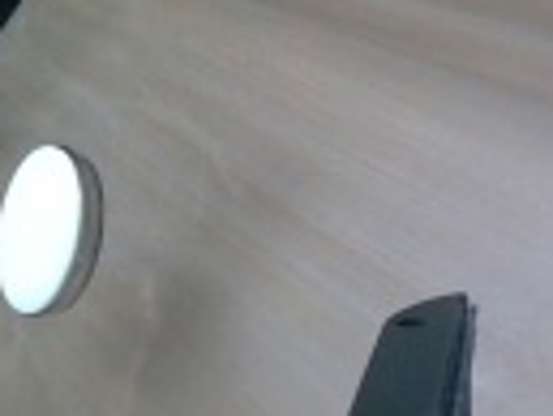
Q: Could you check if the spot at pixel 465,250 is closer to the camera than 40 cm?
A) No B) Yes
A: B
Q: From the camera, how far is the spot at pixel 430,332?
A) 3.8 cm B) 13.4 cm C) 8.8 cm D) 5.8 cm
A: C
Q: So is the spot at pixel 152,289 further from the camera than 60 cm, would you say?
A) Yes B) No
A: B
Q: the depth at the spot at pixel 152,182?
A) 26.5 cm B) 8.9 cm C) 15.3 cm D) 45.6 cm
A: A
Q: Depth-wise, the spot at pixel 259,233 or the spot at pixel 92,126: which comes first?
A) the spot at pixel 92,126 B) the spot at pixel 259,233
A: B
